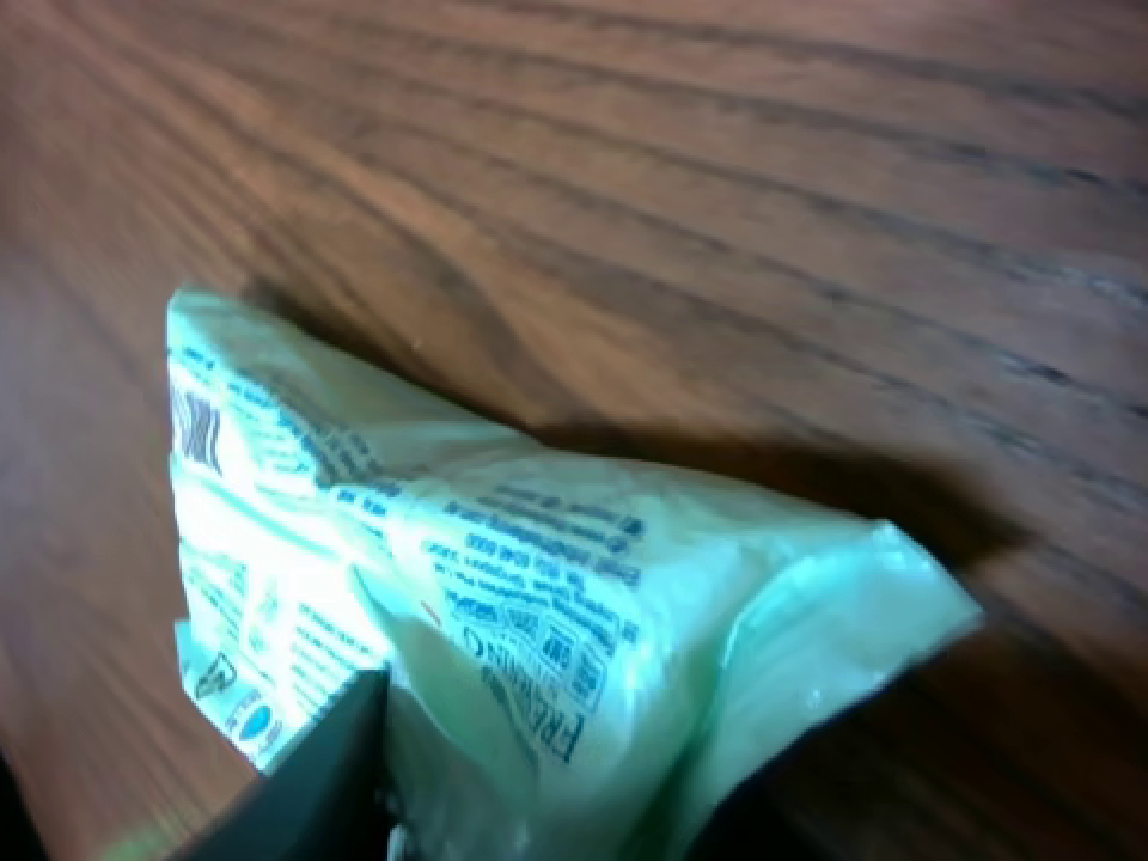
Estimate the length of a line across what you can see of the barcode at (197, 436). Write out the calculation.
True span ≈ 1.2 cm
Endpoints: (197, 395), (197, 462)
Span in the image = 462 − 395 = 67 px
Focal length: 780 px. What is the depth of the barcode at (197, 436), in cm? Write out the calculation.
Depth = focal length × true span ÷ span in the image = 780 × 1.2 ÷ 67 = 14.0 cm
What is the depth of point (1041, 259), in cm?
6.4
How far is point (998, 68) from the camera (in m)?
0.064
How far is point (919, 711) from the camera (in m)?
0.077
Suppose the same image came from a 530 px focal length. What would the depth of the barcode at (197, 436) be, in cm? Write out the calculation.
Depth = focal length × true span ÷ span in the image = 530 × 1.2 ÷ 67 = 9.5 cm
